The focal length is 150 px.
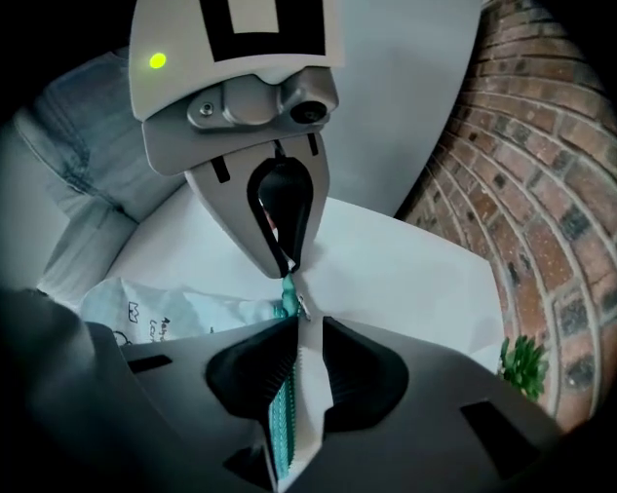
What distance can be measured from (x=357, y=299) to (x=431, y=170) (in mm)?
659

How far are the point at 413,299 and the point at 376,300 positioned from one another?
0.046 m

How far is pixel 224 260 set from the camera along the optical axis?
14.5cm

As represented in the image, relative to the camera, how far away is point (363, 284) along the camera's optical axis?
139 mm

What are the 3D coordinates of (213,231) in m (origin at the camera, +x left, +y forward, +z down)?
(0.118, 0.166, -0.019)

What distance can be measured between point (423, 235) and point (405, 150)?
392mm

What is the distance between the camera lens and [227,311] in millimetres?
110

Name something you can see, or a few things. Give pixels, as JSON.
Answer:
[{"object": "teal zip tape", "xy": [281, 401]}]

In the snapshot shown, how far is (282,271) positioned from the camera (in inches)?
5.04

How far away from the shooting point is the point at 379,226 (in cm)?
18.8

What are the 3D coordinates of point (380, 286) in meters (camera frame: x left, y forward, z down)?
(-0.074, 0.139, 0.042)

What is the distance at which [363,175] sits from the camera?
1.690 feet

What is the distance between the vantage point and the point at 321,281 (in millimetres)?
139

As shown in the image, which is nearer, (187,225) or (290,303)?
(290,303)

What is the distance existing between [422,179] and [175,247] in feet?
2.674

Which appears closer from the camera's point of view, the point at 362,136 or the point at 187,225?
the point at 187,225

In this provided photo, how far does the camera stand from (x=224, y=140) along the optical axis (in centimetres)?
6.9

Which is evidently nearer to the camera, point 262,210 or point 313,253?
point 262,210
